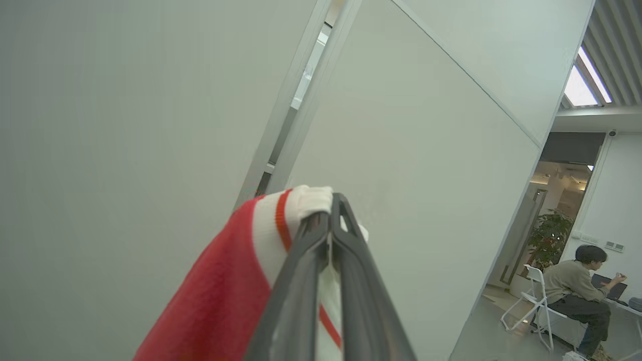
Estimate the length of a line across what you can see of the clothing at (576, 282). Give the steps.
True size ≈ 30.2 cm
Opposite edges: (575, 261), (577, 295)
Size in pixels = sqrt((577 - 575)^2 + (295 - 261)^2) = 34 px
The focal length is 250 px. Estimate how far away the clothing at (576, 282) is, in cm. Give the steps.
Depth = focal length * true size / size in pixels = 250 * 30.2 / 34 = 222.1 cm
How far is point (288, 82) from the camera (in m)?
0.538
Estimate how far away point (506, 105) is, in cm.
87.2
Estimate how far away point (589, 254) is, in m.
2.158
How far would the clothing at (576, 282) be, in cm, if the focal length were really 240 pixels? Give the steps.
Depth = focal length * true size / size in pixels = 240 * 30.2 / 34 = 213.2 cm
